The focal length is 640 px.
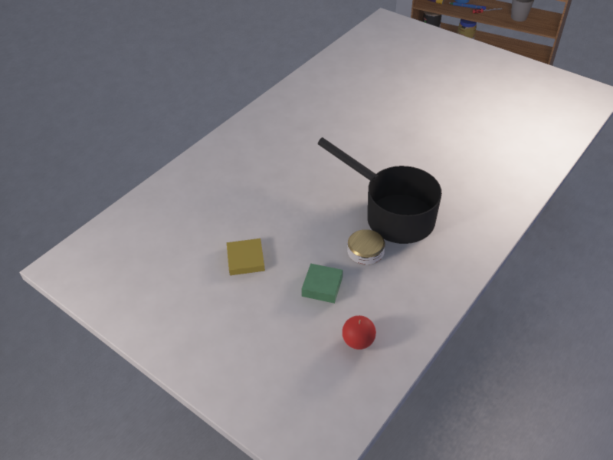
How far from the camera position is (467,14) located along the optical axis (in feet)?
8.106

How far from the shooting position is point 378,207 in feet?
4.733

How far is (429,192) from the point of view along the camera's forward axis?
1.542m

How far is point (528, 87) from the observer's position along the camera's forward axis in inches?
74.92

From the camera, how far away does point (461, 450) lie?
188.0 cm

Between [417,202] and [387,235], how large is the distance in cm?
15.0

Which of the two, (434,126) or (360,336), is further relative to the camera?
(434,126)

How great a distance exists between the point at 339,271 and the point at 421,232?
222 millimetres

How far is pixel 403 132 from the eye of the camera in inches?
69.79

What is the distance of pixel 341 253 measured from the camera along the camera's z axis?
1475mm

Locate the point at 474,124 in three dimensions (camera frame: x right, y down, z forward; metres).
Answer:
(0.472, -0.296, 1.789)

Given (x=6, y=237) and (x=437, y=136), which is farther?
(x=6, y=237)

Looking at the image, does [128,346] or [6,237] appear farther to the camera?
[6,237]

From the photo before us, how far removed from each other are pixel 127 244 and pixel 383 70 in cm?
97.3

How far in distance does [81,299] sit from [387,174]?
760mm

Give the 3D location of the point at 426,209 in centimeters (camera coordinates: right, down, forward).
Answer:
(29.3, -5.0, 155.9)

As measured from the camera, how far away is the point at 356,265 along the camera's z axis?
1448 millimetres
